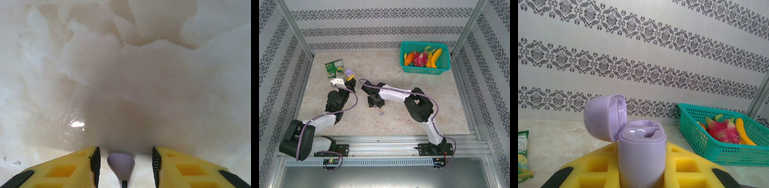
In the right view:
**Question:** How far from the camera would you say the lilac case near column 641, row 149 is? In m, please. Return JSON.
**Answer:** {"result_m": 0.059}

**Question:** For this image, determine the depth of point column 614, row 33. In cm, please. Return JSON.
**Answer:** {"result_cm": 45.8}

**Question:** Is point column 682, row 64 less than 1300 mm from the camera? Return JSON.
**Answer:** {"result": true}

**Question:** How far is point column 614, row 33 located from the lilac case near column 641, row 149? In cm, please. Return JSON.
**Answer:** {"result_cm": 45.5}

